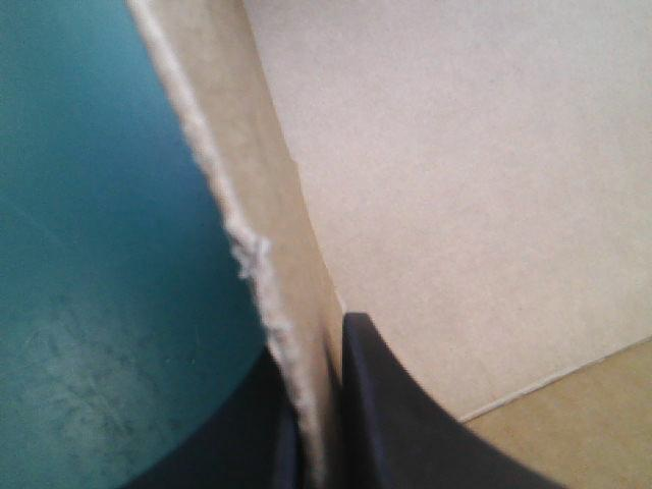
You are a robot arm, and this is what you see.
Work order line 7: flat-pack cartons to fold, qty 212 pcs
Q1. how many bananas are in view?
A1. none

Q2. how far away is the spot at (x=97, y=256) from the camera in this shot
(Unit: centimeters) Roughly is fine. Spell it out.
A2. Nineteen centimetres

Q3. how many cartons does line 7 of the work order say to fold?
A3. Line 7 calls for 212 pcs.

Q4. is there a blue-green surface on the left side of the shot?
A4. yes, there is

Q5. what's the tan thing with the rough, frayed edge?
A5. It looks like a piece of cardboard, maybe a box flap or side.

